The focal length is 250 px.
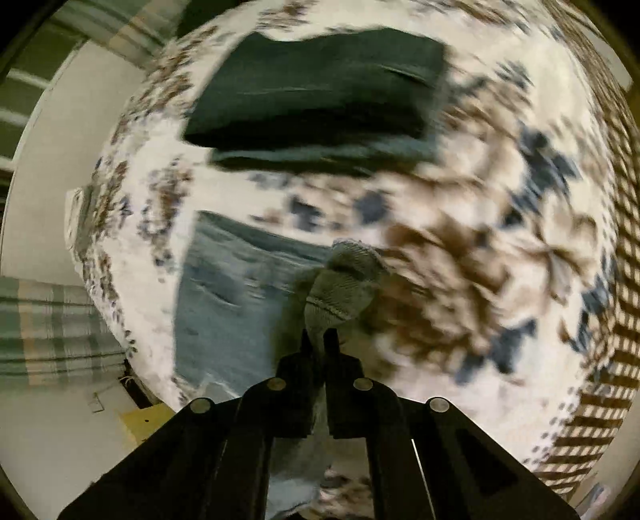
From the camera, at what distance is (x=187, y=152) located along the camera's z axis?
1.302ft

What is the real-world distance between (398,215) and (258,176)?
197mm

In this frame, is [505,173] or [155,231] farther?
[155,231]

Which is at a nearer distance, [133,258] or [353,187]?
[353,187]

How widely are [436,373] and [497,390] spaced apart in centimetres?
7.9

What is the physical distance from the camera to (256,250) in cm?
30.8

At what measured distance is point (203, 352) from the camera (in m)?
0.347

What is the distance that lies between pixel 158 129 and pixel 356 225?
58.6 cm

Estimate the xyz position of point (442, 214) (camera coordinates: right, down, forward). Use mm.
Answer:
(126, -54, 220)

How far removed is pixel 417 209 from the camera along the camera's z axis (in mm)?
231

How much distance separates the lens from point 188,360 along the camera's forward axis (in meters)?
0.365

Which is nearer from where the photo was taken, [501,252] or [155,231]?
[501,252]

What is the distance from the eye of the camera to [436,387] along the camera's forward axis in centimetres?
21.5

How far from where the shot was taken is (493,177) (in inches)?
7.72

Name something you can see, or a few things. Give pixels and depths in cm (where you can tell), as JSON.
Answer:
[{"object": "plaid cloth", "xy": [48, 327]}, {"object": "jeans", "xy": [224, 303], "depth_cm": 32.8}, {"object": "grey-blue denim", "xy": [343, 288]}]

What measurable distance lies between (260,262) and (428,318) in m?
0.206

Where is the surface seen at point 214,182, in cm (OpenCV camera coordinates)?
(-16.2, -13.6, 35.4)

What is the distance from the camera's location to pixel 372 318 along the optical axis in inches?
9.71
